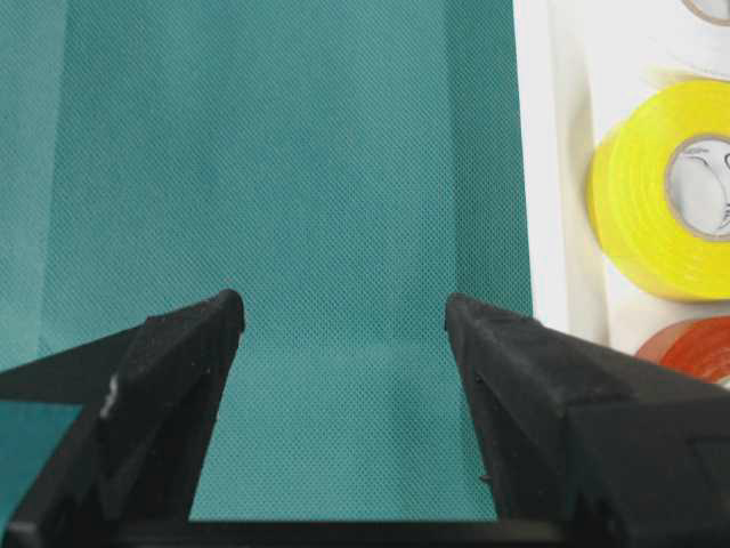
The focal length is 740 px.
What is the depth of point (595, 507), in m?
0.083
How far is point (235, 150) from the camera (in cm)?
24.7
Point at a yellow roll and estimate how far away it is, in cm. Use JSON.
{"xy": [675, 262], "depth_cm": 24.0}
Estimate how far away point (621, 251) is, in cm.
24.8
